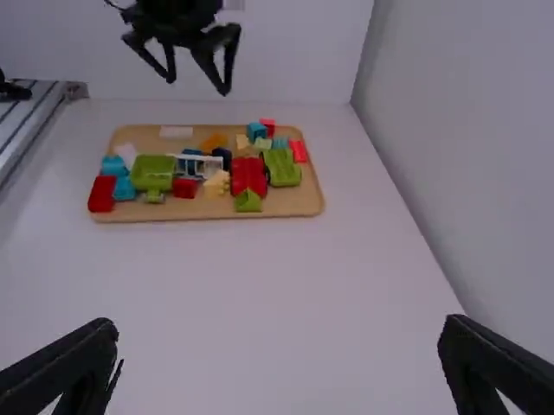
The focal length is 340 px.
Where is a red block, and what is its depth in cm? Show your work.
Pixel: (100, 199)
Edges: (90, 193), (111, 194)
Span in the image = sqrt((111 - 90)**2 + (194 - 193)**2) = 21 px
Actual span ~ 3.3 cm
Depth = focal length * actual span / span in the image = 340 * 3.3 / 21 = 53.4 cm
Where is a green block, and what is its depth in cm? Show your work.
Pixel: (247, 202)
Edges: (235, 200), (260, 200)
Span in the image = 260 - 235 = 25 px
Actual span ~ 4.2 cm
Depth = focal length * actual span / span in the image = 340 * 4.2 / 25 = 57.1 cm
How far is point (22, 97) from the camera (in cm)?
67.2
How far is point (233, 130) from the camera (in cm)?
71.7
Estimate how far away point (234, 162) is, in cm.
60.2
